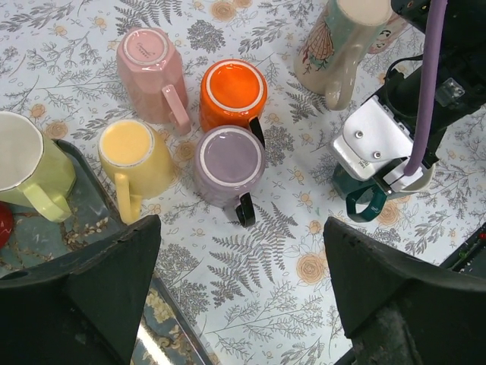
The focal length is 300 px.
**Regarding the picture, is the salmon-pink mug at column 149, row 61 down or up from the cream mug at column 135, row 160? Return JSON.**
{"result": "up"}

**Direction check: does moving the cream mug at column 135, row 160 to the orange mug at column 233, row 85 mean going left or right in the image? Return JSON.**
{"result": "right"}

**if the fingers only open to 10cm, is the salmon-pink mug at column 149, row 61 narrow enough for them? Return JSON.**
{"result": true}

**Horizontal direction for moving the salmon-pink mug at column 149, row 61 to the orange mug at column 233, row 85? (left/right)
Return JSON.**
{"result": "right"}

